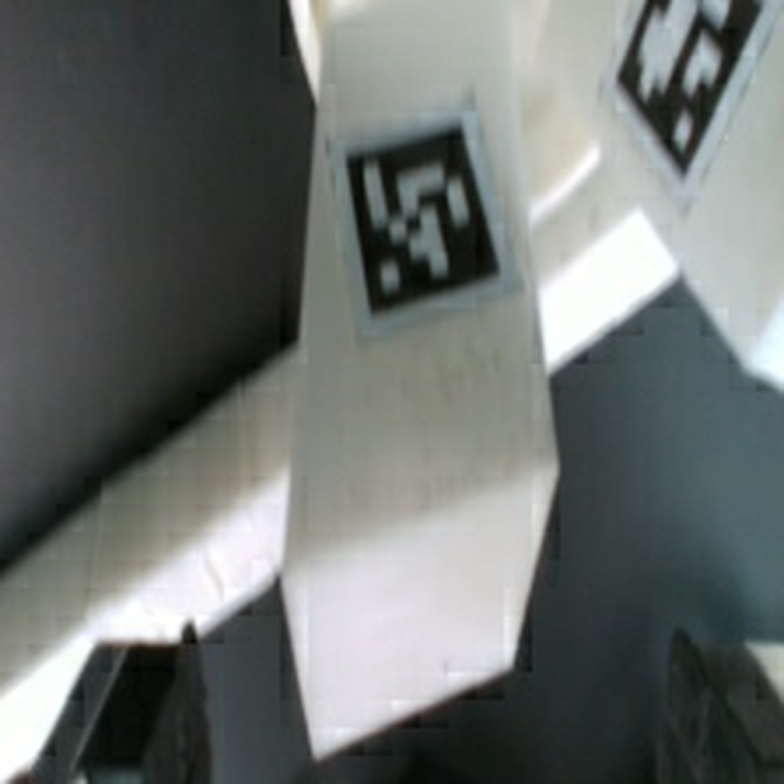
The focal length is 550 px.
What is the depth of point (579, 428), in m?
0.235
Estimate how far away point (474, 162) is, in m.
0.090
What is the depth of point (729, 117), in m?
0.100
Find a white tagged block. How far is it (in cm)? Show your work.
Pixel: (425, 460)
Opposite edges: (301, 370), (546, 387)
Size in the image = √((546 - 301)² + (387 - 370)²) = 246 px
Actual size ≈ 3.3 cm
Distance = focal length · actual size / size in the image = 550 · 3.3 / 246 = 7.4 cm
